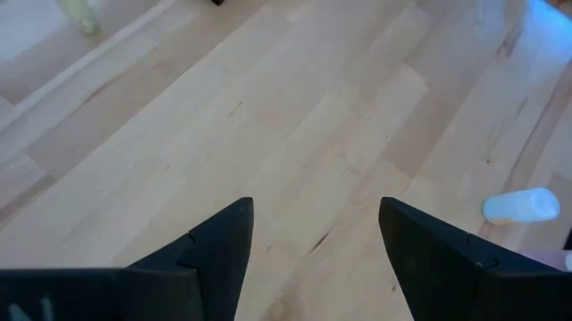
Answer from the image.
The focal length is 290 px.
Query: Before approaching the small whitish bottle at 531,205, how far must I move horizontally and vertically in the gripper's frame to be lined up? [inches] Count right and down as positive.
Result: (8.9, 3.1)
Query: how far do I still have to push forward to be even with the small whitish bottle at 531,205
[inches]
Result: 6.0
